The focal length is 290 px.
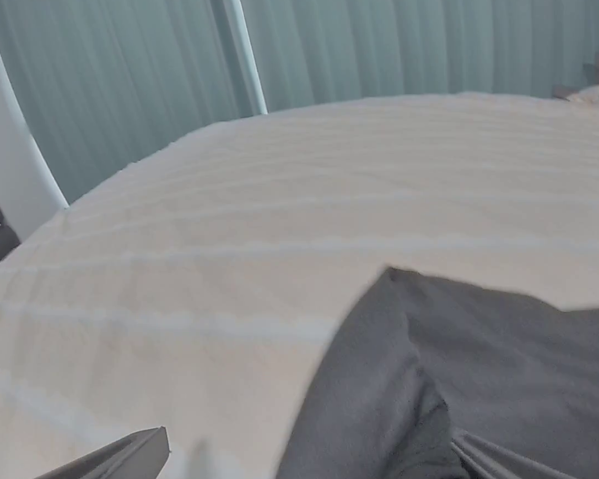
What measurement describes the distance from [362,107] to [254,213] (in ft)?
2.149

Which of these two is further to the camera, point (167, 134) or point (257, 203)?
point (167, 134)

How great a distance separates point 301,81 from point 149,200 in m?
1.092

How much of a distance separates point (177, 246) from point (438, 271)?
212mm

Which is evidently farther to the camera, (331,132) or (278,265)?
(331,132)

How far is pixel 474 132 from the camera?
1.348ft

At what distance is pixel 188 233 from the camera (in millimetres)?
265

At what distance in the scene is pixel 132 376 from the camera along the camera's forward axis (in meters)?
0.128

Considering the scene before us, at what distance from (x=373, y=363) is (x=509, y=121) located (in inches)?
23.53

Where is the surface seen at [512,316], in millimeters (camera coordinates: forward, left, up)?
(109, -98, -32)

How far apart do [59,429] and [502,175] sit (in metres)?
0.406

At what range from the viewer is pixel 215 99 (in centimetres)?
132.7

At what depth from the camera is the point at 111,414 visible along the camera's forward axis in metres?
0.108

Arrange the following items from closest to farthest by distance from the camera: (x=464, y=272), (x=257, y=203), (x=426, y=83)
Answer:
(x=464, y=272), (x=257, y=203), (x=426, y=83)

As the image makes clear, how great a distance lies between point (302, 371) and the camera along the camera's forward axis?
0.380 ft

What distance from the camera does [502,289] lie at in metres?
0.133

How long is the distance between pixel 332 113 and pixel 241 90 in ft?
2.454

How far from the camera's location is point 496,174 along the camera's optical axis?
261 millimetres

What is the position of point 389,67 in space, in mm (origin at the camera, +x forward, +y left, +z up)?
(1159, -387, 766)

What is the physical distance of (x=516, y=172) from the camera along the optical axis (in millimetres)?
260

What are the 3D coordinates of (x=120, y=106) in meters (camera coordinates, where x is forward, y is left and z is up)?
(1.379, 0.967, 0.767)

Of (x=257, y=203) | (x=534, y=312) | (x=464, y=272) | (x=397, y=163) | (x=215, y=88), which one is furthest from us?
(x=215, y=88)

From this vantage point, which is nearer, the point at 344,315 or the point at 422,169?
the point at 344,315
